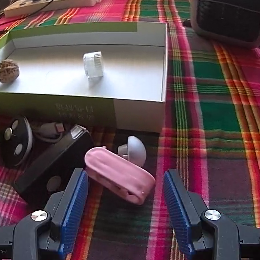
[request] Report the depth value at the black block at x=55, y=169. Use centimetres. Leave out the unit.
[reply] 13.6
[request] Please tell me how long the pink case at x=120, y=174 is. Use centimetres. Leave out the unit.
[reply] 4.8
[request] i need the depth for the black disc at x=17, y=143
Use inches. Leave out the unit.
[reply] 6.2
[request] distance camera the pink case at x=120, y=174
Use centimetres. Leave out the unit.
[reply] 13.0
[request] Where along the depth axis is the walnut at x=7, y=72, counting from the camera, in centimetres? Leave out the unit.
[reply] 22.8
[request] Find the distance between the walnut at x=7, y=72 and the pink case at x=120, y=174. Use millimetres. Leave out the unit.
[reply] 193
